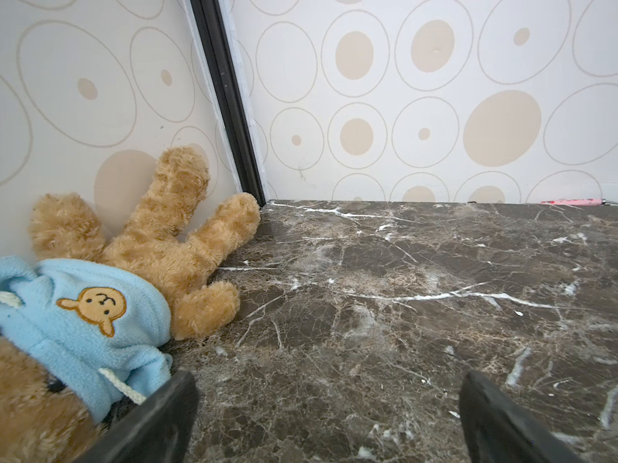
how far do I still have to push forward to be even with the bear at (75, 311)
I'd say 0.076 meters.
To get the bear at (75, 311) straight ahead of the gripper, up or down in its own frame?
Go down.
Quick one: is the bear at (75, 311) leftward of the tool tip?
yep
